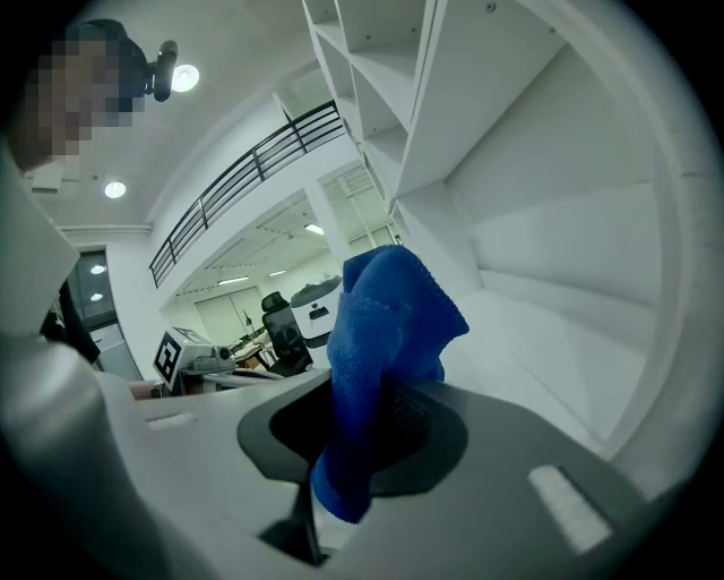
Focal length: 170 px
[request] How far does the cloth at (x=384, y=352) lie from the point of view of this shot in cm? Reply in plain English.
[reply] The camera is separated from the cloth at (x=384, y=352) by 8.1 centimetres.
[request] Length of the straight line joining the spot at (x=485, y=280) and the spot at (x=337, y=163) in cm? Reply in plain English.
[reply] Straight-line distance, the spot at (x=485, y=280) to the spot at (x=337, y=163): 214.0 centimetres.
[request] Measure the cloth at (x=384, y=352) to the spot at (x=208, y=289), straight line. I need it in cm. Reply in plain English.
[reply] The estimated distance from the spot at (x=208, y=289) to the cloth at (x=384, y=352) is 526.7 centimetres.
[request] Please tell me whether the spot at (x=453, y=373) or the spot at (x=325, y=323) is farther from the camera. Reply in plain English.
[reply] Between the spot at (x=453, y=373) and the spot at (x=325, y=323), the greater distance from the camera belongs to the spot at (x=325, y=323).
[request] What's farther from the viewpoint: the spot at (x=325, y=374) or the spot at (x=337, y=163)? Reply in plain English.
[reply] Between the spot at (x=337, y=163) and the spot at (x=325, y=374), the one that lies farther from the camera is the spot at (x=337, y=163).
[request] Measure how far the spot at (x=399, y=146) and the spot at (x=325, y=374) are from each other. I need it in cm. Reply in plain English.
[reply] The distance of the spot at (x=399, y=146) from the spot at (x=325, y=374) is about 84.1 centimetres.
[request] Give me the depth of the spot at (x=399, y=146). I need it in cm. Reply in plain English.
[reply] From the viewpoint of this photo, the spot at (x=399, y=146) is 60.7 centimetres away.
[request] What distance separates the spot at (x=325, y=323) from the spot at (x=453, y=373) in cm? Reply in plain English.
[reply] In the real scene, the spot at (x=325, y=323) and the spot at (x=453, y=373) are separated by 116.1 centimetres, point to point.
